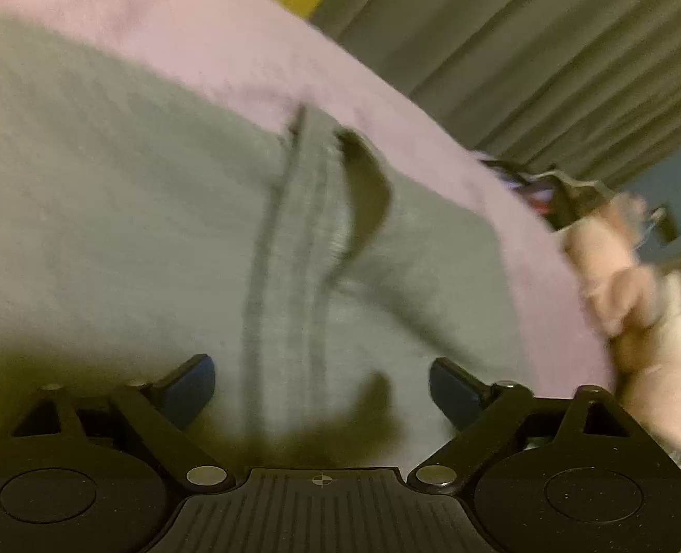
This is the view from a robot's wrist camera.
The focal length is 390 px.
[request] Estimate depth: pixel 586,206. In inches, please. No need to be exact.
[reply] 49 inches
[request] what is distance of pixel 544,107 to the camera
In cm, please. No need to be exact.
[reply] 115 centimetres
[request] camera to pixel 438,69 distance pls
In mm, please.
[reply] 1045 millimetres
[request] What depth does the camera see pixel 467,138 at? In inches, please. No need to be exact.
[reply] 50 inches
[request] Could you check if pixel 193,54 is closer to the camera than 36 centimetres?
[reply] yep
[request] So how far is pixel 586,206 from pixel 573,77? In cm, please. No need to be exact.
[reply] 49 centimetres
